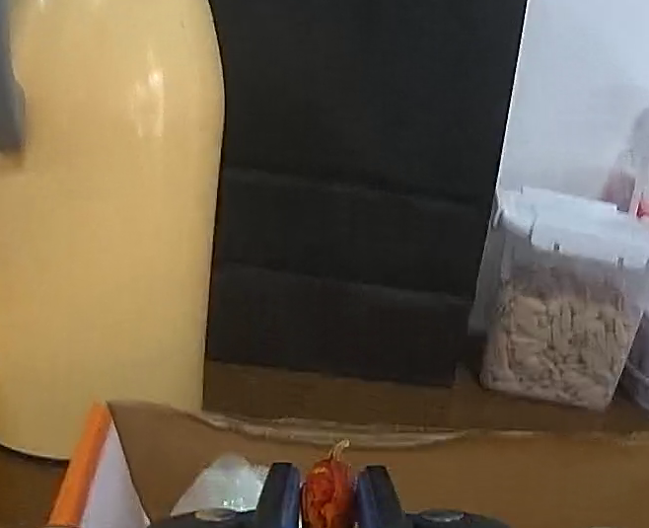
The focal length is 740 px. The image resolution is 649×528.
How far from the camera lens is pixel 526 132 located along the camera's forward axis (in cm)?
56.2

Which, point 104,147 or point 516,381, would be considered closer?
point 104,147

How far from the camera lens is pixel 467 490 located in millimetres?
306

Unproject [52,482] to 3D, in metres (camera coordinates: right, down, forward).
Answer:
(-0.132, 0.104, 0.329)

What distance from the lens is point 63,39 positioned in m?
0.29

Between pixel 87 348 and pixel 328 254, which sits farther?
pixel 328 254

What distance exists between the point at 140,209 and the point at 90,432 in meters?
0.12

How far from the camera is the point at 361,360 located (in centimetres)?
48.7

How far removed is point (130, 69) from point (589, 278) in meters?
0.31

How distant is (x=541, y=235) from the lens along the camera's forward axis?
0.44 meters

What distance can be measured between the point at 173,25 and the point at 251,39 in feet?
0.40

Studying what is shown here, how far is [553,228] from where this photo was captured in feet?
1.45

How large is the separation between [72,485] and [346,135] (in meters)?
0.29

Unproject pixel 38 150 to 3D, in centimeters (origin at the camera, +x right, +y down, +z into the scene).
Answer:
(-12.2, -5.0, 29.8)

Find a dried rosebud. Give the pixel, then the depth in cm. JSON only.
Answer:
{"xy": [328, 501], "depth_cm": 13.4}

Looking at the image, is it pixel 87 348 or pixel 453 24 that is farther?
pixel 453 24

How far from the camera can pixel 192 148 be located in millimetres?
343

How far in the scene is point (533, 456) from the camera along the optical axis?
0.30m
